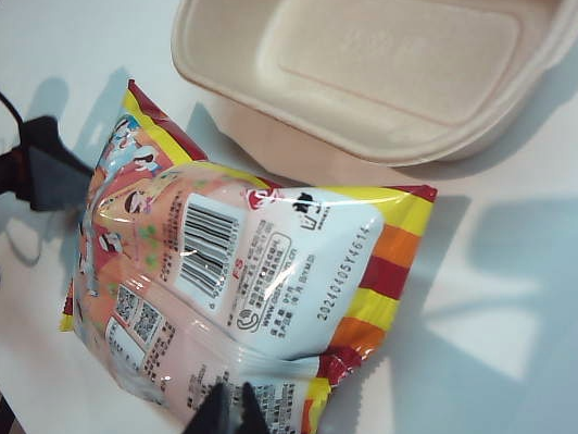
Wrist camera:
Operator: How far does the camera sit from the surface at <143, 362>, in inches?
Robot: Around 6.9 in.
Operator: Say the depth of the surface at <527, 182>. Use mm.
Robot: Roughly 176 mm from the viewpoint.
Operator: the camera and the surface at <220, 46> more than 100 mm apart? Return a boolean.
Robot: true
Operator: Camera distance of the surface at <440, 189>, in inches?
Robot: Looks like 7.7 in.
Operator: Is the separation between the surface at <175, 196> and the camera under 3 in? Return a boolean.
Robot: false
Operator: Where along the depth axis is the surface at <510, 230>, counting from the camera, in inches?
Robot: Depth: 6.9 in.
